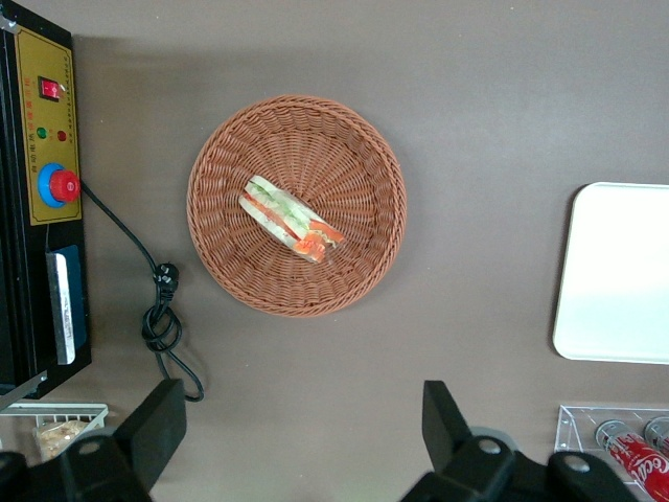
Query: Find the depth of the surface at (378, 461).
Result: 66.4 centimeters.
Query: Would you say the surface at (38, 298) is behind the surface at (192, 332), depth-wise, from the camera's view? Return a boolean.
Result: False
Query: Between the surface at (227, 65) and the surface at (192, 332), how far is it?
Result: 39.7 centimeters.
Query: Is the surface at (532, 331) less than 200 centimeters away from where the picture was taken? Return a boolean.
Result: True
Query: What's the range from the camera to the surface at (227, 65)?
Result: 55.9 centimeters.
